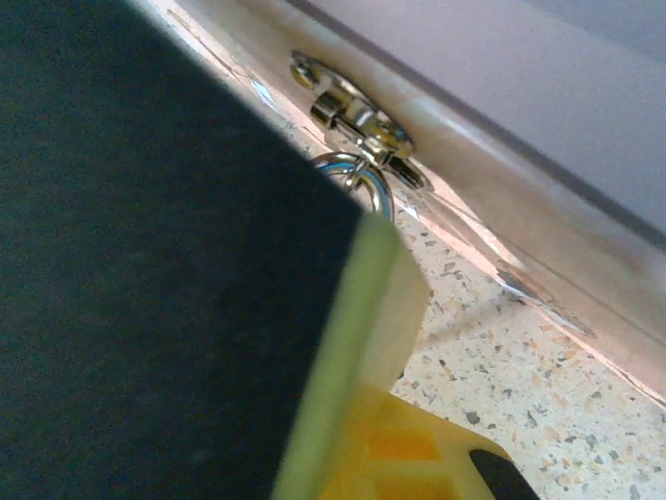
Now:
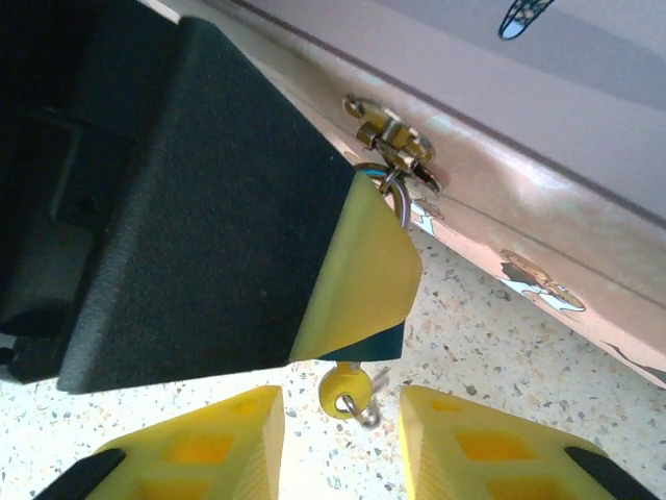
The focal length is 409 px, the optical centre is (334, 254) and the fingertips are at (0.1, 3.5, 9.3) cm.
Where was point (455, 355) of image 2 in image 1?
[453, 373]
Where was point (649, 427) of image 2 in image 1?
out of view
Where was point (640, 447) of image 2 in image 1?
out of view
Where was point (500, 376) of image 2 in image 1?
[510, 401]
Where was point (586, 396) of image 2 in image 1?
[621, 431]
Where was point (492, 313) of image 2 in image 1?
[503, 320]
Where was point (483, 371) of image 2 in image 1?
[488, 394]
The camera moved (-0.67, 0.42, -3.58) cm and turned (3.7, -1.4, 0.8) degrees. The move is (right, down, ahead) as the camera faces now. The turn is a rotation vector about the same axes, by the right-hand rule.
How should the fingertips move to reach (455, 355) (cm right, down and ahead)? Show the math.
Match in image 1: (453, 373)
Lens distortion: small
Corrected for the turn = (453, 373) rotated by (-3.7, 1.4, -0.8) degrees = (468, 401)
Parallax in y = 401 - 355 = 46 px
Pixels from centre = 401 - 254 = 147 px
Depth = (focal length × move down - pixels from centre × move ahead) / parallax = (409 × 0.42 - 147 × (-3.58)) / 46 = (171.78 - (-526.26)) / 46 = 698.04 / 46 = 15.2 cm
Right of the camera = (x - centre x) × depth / focal length = (455 - 334) × 15.2 / 409 = 4.5 cm
Down from the camera = (y - centre y) × depth / focal length = (355 - 254) × 15.2 / 409 = 3.8 cm
From the fingertips = (right, down, depth) - fingertips = (4.5, 3.8, 15.2) - (0.1, 3.5, 9.3) = (4.4, 0.3, 5.9) cm
Would the fingertips close on that exact spot? no
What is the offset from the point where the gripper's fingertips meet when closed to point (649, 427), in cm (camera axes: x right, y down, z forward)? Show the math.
Match in image 1: out of view, so can't triangulate
Depth ≈ 13.1 cm
Right of the camera = (x - centre x) × depth / focal length = (649 - 334) × 13.1 / 409 = 10.1 cm
Down from the camera = (y - centre y) × depth / focal length = (427 - 254) × 13.1 / 409 = 5.5 cm
From the fingertips = (right, down, depth) - fingertips = (10.1, 5.5, 13.1) - (0.1, 3.5, 9.3) = (10.0, 2.0, 3.8) cm
Would the fingertips close on that exact spot? no
